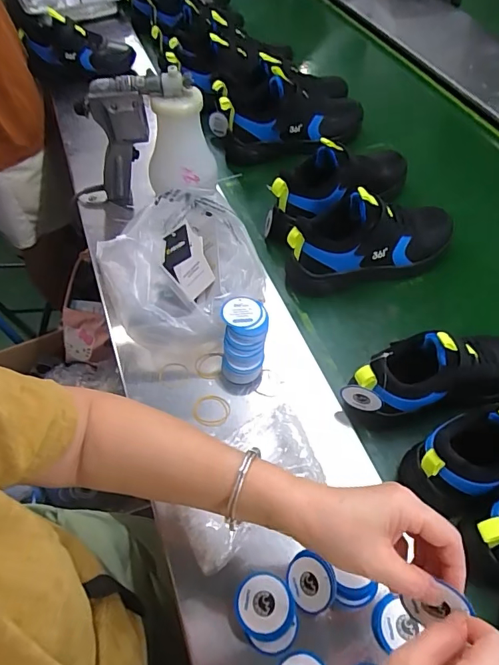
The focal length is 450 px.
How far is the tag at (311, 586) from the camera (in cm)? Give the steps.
Edge pixels: (310, 551), (310, 614)
True span ≈ 5.9 cm
Span in pixels = 614 - 551 = 63 px
Depth = focal length * true span / span in pixels = 450 * 5.9 / 63 = 42.1 cm
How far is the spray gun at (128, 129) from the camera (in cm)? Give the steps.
Edge pixels: (82, 190), (215, 190)
True span ≈ 20.3 cm
Span in pixels = 215 - 82 = 133 px
Depth = focal length * true span / span in pixels = 450 * 20.3 / 133 = 68.7 cm
